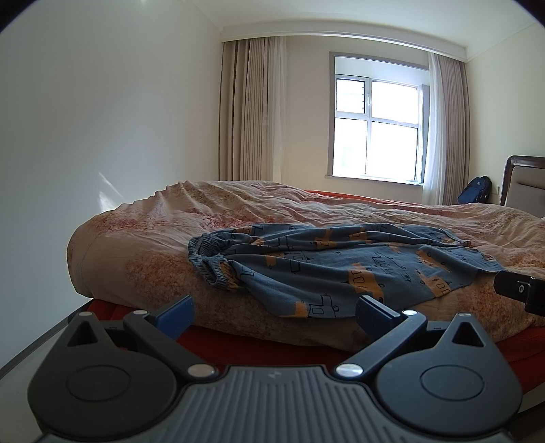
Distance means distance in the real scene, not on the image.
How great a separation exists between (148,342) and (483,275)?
0.51 m

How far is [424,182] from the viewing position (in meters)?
2.81

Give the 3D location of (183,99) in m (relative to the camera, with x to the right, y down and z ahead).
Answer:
(-0.872, -1.292, 2.022)

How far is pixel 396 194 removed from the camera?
9.416 ft

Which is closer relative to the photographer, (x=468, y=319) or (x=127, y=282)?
(x=468, y=319)

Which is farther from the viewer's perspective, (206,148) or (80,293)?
(206,148)

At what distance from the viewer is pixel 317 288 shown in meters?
0.35

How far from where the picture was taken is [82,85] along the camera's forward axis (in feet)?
3.01

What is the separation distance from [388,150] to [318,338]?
368.8 cm

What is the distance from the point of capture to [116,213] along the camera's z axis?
0.54 metres

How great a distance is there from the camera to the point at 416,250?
0.47 metres

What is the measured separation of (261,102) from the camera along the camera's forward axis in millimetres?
2735

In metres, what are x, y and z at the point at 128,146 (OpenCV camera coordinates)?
(-1.018, -0.626, 1.460)

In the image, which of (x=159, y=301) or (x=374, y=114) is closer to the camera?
(x=159, y=301)

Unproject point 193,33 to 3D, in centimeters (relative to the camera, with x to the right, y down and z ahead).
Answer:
(-84.4, -209.9, 187.5)

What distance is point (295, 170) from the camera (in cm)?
304.1

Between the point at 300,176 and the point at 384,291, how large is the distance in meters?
2.84

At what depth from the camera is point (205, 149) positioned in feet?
8.70

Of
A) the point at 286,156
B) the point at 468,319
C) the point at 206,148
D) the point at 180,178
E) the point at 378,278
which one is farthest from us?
the point at 286,156

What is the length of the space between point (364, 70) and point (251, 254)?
3.60m

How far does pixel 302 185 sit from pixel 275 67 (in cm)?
154.0

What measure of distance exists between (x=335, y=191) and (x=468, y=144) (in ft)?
6.36

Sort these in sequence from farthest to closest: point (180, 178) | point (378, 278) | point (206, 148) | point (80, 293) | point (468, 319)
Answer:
1. point (206, 148)
2. point (180, 178)
3. point (80, 293)
4. point (378, 278)
5. point (468, 319)
